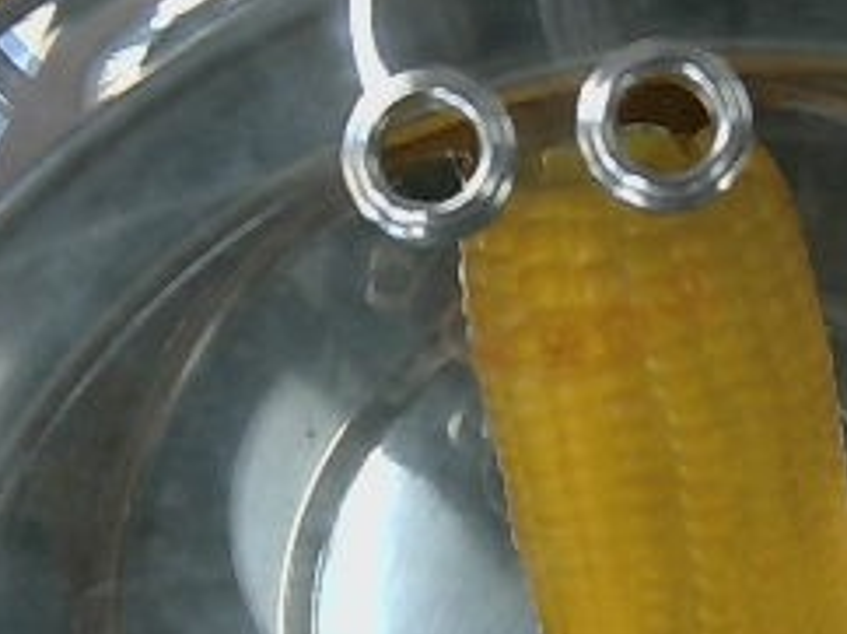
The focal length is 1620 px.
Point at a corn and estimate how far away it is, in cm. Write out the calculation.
Location: (684, 474)
Edge pixels: (502, 476), (841, 423)
Size in pixels = sqrt((841 - 502)^2 + (476 - 423)^2) = 343 px
True size ≈ 5.0 cm
Distance from the camera = focal length * true size / size in pixels = 1620 * 5.0 / 343 = 23.6 cm
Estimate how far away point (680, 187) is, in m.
0.197
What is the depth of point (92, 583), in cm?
22.2
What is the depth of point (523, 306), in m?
0.220
